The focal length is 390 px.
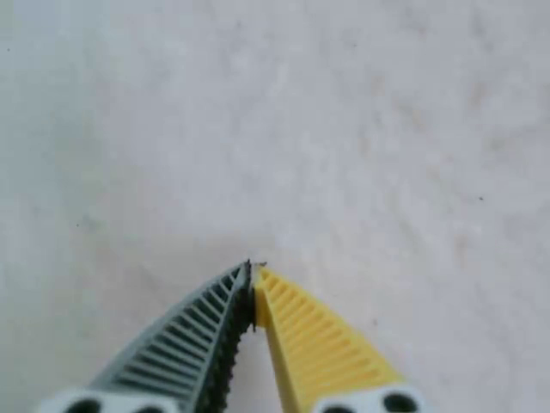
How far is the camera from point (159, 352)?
0.09 m

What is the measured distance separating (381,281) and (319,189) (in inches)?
1.58

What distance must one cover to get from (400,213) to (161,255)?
91 mm

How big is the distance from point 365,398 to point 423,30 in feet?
0.45

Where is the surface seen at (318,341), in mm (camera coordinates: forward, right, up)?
(96, 11, -33)

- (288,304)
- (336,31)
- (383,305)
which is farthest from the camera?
(336,31)

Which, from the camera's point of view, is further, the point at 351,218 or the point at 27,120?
the point at 27,120

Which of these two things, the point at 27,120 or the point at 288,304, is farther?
the point at 27,120

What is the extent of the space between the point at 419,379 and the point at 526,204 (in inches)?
2.76

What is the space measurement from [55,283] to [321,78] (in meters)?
0.13

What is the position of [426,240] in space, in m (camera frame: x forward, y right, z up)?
(0.138, 0.054, -0.012)

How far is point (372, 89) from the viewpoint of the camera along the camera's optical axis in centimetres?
15.0

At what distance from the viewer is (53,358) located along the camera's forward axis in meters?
0.15

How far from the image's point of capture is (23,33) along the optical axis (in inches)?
6.99

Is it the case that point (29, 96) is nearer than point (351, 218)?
No

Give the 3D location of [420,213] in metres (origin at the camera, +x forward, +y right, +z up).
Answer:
(0.139, 0.052, -0.002)

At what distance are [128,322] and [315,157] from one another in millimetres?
95

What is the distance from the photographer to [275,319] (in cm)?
10.5

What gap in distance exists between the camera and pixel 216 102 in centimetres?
15.8

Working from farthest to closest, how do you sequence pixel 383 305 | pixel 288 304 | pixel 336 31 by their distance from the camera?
pixel 336 31 → pixel 383 305 → pixel 288 304

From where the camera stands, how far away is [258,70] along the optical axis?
0.518ft

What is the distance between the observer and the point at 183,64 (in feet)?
0.54

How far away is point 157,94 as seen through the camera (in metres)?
0.16
